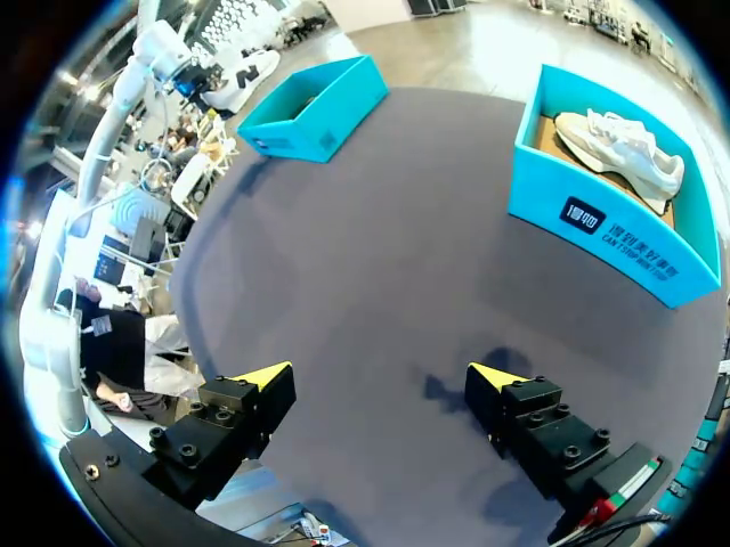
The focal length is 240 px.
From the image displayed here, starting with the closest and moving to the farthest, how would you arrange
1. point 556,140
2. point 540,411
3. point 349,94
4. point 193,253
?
point 540,411 < point 556,140 < point 349,94 < point 193,253

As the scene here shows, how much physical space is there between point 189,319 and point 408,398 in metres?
0.693

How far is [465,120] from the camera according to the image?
405 mm

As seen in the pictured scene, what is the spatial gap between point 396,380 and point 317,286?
20.7 centimetres

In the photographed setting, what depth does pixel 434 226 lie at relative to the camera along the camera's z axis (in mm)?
363

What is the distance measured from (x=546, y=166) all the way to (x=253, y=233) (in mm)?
606

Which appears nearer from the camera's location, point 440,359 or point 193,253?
point 440,359

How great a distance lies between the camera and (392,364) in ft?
1.069

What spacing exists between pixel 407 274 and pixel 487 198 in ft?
0.588

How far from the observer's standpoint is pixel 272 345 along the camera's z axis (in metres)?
0.413

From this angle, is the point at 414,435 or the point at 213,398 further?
the point at 414,435

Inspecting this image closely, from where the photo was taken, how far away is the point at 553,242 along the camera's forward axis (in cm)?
28.5

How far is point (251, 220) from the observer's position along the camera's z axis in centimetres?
55.7

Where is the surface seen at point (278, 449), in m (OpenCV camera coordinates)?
(-0.196, 0.325, 0.345)

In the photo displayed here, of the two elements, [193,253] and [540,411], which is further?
[193,253]

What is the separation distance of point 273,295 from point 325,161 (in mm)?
326

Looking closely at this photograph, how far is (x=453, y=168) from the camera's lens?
38.1 centimetres

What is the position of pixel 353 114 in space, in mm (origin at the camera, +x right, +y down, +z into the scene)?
(-69, -406, 483)

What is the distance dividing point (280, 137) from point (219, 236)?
1.182ft

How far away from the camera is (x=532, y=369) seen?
0.253 meters

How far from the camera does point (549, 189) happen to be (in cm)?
22.0

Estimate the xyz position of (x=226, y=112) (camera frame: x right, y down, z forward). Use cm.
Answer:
(-41.3, -44.9, 42.1)

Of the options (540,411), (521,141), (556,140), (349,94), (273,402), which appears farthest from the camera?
(349,94)
